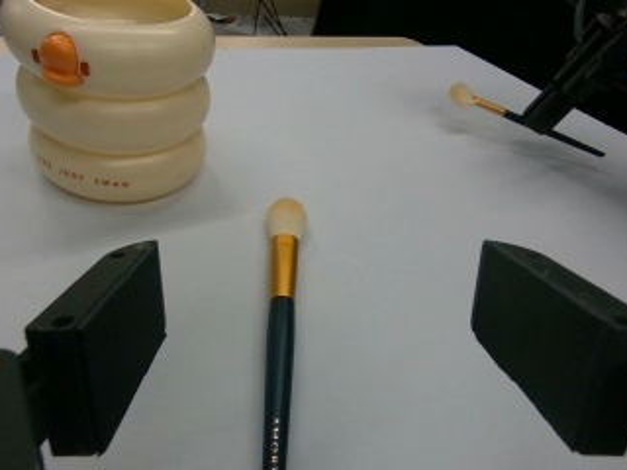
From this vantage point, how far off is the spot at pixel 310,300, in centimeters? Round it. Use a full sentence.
From the viewpoint of this photo, the spot at pixel 310,300 is 22 centimeters away.
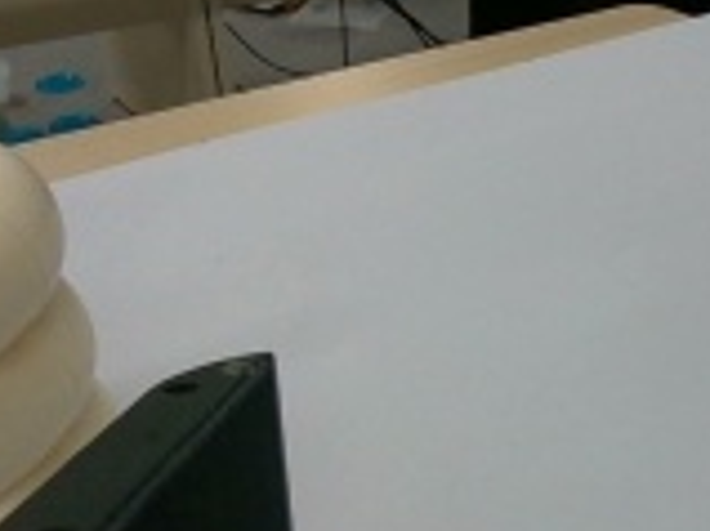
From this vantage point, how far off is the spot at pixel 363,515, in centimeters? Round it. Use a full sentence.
From the viewpoint of this photo, the spot at pixel 363,515 is 27 centimeters away.
